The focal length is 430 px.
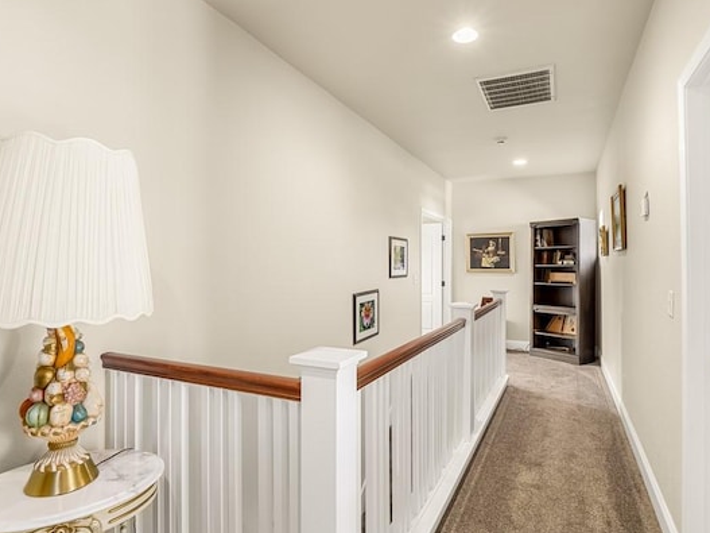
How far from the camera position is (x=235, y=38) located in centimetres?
236

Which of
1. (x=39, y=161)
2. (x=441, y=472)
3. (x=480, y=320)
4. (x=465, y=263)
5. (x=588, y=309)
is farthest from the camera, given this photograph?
(x=465, y=263)

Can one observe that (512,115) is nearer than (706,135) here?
No

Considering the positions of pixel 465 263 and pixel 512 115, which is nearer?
pixel 512 115

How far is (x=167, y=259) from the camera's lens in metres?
1.97

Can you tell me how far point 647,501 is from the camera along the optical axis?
7.18 feet

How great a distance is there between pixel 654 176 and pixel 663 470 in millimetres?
1441

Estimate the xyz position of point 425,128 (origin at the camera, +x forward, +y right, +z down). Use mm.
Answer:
(4076, 679, -1313)

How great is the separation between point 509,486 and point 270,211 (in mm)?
2134

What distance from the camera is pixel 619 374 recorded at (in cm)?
362

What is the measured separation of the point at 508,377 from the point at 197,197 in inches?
150

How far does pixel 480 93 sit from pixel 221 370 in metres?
2.77

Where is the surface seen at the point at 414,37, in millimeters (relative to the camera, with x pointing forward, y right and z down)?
(2432, 343, -1303)

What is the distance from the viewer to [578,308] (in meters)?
5.21

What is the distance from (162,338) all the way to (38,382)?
0.63 meters

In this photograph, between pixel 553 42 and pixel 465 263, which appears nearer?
pixel 553 42

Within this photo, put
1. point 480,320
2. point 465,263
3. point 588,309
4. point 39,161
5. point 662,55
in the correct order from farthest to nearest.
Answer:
point 465,263 → point 588,309 → point 480,320 → point 662,55 → point 39,161

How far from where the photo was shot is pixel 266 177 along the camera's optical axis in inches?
102

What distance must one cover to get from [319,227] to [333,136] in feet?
2.48

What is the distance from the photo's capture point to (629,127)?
2856 millimetres

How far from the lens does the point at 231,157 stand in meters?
2.32

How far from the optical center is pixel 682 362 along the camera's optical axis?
161cm

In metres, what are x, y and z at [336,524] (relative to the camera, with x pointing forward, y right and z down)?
(1.21, -0.05, 0.73)
